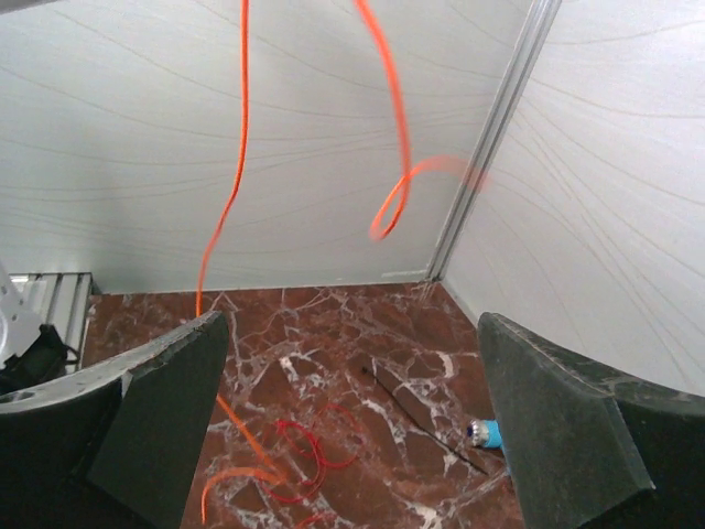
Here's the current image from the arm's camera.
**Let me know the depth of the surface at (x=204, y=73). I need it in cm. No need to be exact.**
63 cm

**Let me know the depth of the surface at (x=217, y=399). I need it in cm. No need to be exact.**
61 cm

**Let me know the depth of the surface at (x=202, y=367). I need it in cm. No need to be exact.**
12 cm

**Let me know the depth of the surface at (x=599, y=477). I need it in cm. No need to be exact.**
7 cm

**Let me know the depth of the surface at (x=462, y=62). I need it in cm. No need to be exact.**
76 cm

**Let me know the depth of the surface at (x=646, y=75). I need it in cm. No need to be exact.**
59 cm

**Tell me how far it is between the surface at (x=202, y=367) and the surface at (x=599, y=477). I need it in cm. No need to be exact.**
10 cm

